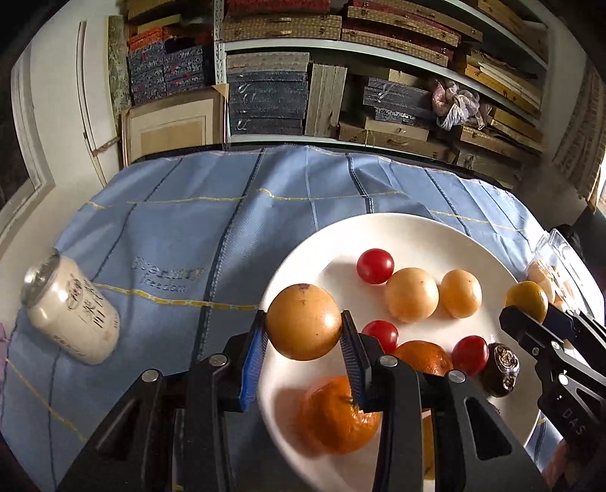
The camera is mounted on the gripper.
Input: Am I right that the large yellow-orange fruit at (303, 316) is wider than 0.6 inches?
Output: yep
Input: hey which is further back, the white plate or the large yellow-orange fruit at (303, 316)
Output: white plate
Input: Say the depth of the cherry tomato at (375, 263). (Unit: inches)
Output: 7.1
